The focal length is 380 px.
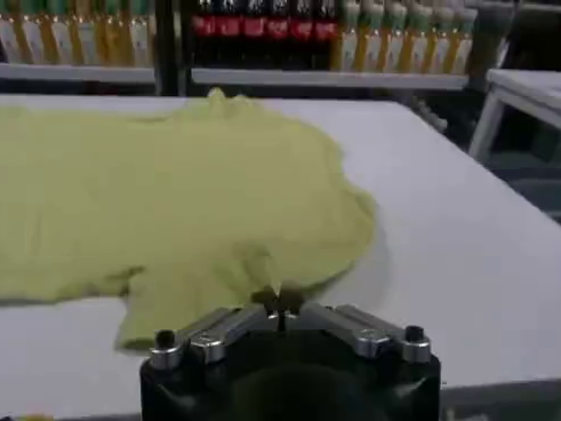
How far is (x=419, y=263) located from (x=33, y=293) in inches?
12.59

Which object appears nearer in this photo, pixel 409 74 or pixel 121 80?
pixel 121 80

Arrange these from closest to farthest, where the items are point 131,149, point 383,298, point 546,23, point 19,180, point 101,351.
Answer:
point 101,351
point 383,298
point 19,180
point 131,149
point 546,23

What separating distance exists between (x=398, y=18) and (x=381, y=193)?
0.92 meters

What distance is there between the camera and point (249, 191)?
0.43 metres

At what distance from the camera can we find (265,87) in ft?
4.45

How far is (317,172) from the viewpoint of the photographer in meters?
0.48

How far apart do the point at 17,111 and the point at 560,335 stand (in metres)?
0.71

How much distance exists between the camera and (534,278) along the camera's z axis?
340 millimetres

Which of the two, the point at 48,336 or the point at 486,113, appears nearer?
the point at 48,336

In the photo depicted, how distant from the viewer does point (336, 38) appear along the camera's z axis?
3.799ft

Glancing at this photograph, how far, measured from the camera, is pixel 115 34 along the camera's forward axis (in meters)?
1.08

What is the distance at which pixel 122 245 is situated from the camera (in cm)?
33.0

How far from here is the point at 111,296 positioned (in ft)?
0.92

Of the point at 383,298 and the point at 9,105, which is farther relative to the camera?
the point at 9,105

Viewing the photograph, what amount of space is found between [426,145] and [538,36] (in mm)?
1908

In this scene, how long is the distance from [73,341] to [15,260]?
0.363 ft

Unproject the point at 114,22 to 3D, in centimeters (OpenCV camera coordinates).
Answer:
(-47.2, -53.4, 106.4)

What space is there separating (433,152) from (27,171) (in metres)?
0.54

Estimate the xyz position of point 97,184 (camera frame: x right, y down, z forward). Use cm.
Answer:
(-20.3, -2.8, 41.2)

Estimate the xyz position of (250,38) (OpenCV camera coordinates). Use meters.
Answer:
(-0.089, -0.510, 1.129)

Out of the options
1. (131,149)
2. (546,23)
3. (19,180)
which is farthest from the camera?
(546,23)

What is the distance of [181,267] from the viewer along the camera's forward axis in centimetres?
30.7
